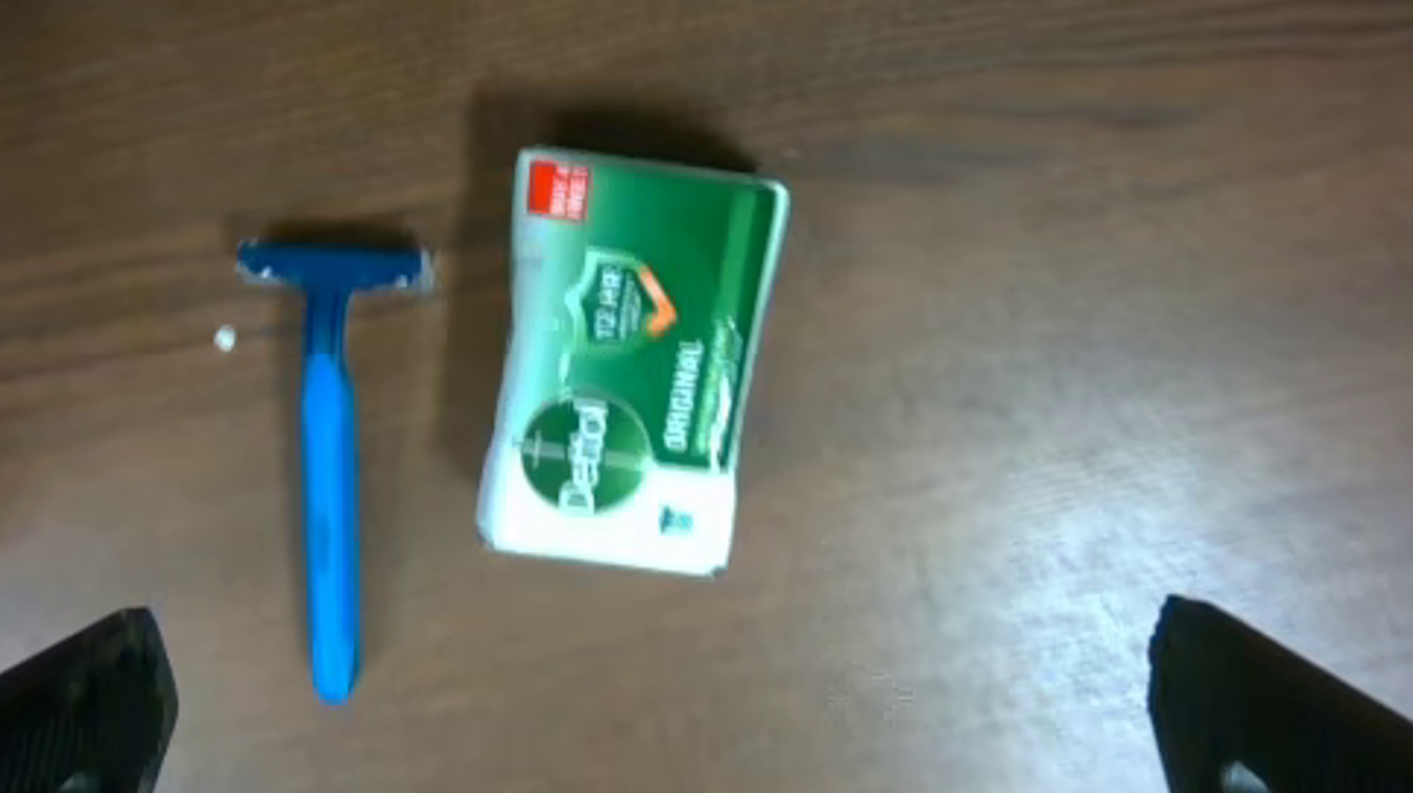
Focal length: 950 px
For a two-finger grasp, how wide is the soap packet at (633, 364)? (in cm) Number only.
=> 5.1
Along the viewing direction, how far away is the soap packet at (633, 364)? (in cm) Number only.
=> 19.7
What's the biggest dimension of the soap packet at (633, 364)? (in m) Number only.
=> 0.086
